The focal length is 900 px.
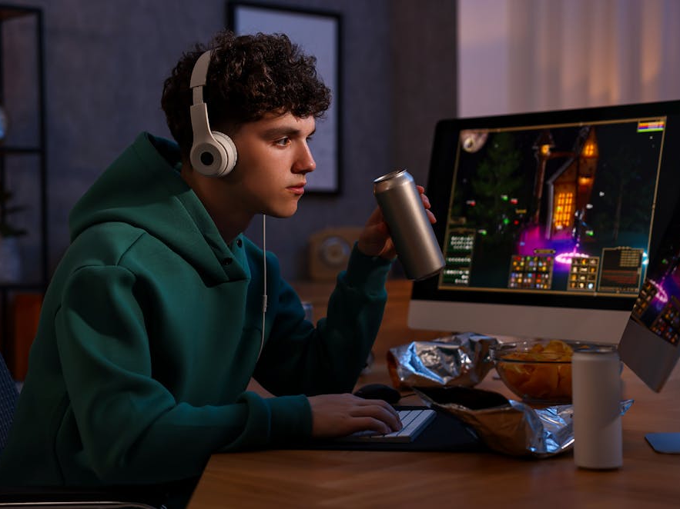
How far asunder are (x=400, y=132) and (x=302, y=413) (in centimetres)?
321

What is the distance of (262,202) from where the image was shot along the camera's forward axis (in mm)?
1218

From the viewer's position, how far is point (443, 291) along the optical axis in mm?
1625

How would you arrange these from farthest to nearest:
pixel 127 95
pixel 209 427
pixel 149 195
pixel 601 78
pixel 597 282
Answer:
pixel 127 95 → pixel 601 78 → pixel 597 282 → pixel 149 195 → pixel 209 427

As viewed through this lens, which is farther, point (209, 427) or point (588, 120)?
point (588, 120)

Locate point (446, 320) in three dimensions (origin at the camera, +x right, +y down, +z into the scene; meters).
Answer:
(0.19, 0.12, 1.61)

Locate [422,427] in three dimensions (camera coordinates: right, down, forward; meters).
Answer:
(0.10, 0.21, 1.10)

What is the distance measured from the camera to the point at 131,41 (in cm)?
360

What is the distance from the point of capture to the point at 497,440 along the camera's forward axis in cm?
95

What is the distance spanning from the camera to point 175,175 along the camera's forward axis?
1.20m

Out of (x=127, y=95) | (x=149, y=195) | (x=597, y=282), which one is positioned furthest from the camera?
(x=127, y=95)

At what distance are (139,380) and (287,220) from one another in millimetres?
2989

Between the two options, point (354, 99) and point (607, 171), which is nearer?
point (607, 171)

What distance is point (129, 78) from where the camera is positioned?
11.8 feet

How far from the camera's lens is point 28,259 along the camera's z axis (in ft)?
11.2

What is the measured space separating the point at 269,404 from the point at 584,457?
349 mm

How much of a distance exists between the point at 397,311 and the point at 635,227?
178 centimetres

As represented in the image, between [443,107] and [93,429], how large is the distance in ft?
10.1

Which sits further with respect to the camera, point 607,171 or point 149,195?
point 607,171

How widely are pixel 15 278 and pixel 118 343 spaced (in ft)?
7.95

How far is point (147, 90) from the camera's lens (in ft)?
11.9

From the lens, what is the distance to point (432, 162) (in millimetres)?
1716

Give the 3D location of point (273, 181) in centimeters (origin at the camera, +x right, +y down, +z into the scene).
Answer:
(-9, -10, 120)
